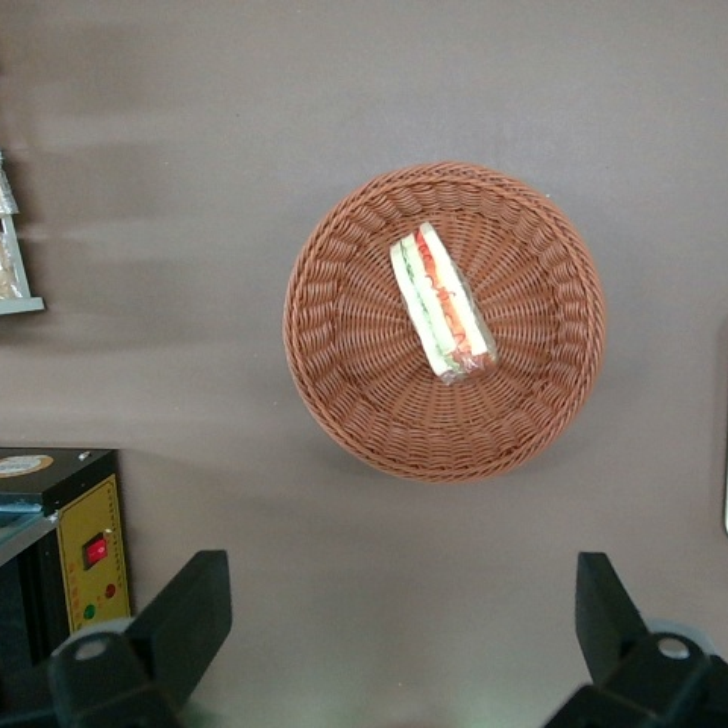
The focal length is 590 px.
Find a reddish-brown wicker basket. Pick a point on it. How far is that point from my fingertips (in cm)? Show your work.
Where the fingertips would meet: at (407, 560), depth ≈ 16.3 cm
Reddish-brown wicker basket: at (367, 385), depth ≈ 59.0 cm
Forward = object depth − fingertip depth = 59.0 − 16.3 = 42.7 cm
Right of the fingertips ≈ -7.2 cm
Down from the fingertips ≈ -3.8 cm
Total distance = √(forward² + right² + down²) = √(42.7² + (-7.2)² + (-3.8)²) = 43.5 cm
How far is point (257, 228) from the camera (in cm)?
57.3
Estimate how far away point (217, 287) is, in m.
0.584
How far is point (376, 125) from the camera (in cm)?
55.4
